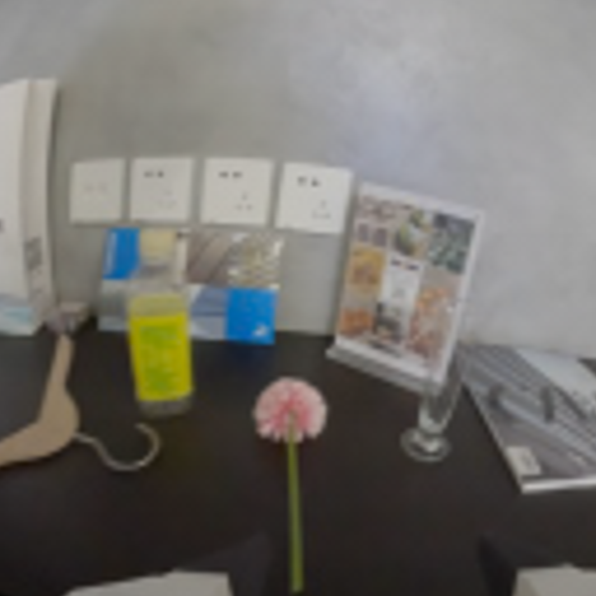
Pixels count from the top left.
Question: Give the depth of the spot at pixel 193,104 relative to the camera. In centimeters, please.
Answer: Approx. 46.8 cm.

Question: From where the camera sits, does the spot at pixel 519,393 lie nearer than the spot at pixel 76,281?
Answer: Yes.

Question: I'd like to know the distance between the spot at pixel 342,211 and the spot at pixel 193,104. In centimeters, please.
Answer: Approx. 24.2 cm.

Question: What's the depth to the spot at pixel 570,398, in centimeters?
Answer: Approx. 43.0 cm.

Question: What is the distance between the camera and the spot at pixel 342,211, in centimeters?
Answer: Approx. 51.0 cm.

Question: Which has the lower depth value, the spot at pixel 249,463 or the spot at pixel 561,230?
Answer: The spot at pixel 249,463.

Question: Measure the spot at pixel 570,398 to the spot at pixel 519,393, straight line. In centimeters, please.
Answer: Approx. 8.0 cm.

